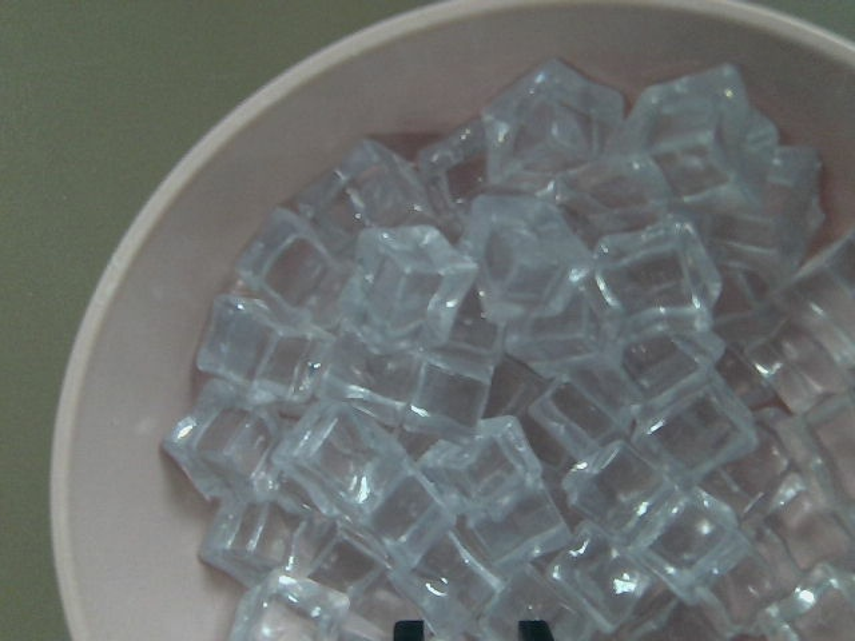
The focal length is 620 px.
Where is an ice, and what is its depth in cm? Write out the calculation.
Pixel: (408, 286)
Edges: (389, 352), (425, 226)
Size in pixels = √((425 - 389)² + (352 - 226)²) = 131 px
Actual size ≈ 3.5 cm
Depth = focal length · actual size / size in pixels = 620 · 3.5 / 131 = 16.6 cm
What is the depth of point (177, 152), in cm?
21.2
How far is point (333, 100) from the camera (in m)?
0.148
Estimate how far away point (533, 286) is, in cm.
15.8
